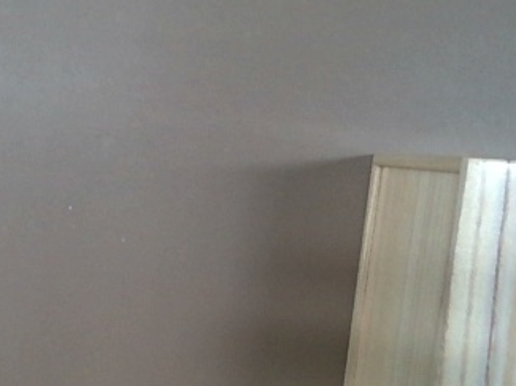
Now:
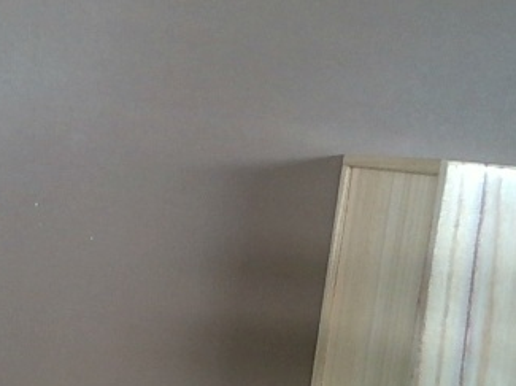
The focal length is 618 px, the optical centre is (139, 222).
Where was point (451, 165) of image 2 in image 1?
[472, 163]
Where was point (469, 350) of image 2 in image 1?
[494, 348]
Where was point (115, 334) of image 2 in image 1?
[147, 334]
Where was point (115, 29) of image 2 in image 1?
[143, 37]
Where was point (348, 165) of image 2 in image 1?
[378, 165]
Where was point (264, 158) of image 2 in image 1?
[293, 159]
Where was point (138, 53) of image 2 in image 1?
[167, 59]
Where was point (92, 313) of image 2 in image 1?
[125, 314]
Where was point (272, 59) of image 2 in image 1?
[299, 62]
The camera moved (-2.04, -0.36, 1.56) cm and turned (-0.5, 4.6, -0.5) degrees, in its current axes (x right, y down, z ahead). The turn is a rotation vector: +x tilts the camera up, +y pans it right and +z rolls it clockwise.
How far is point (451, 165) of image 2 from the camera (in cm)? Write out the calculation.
In image 1: (472, 163)
Lens distortion: small
Without the rotation = (472, 163) rotated by (0.5, -4.6, 0.5) degrees = (411, 163)
Shift in x = 411 - 451 = -40 px
Pixels from centre = 411 - 139 = 272 px
Depth = (focal length * move right - pixels from centre * move ahead) / shift = (618 * (-2.04) - 272 * 1.56) / (-40) = (-1260.72 - 424.32) / (-40) = -1685.04 / (-40) = 42.1 cm
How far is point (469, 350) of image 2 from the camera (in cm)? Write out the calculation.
In image 1: (494, 348)
Lens distortion: small
Without the rotation = (494, 348) rotated by (0.5, -4.6, 0.5) degrees = (429, 340)
Shift in x = 429 - 469 = -40 px
Pixels from centre = 429 - 139 = 290 px
Depth = (focal length * move right - pixels from centre * move ahead) / shift = (618 * (-2.04) - 290 * 1.56) / (-40) = (-1260.72 - 452.4) / (-40) = -1713.12 / (-40) = 42.8 cm
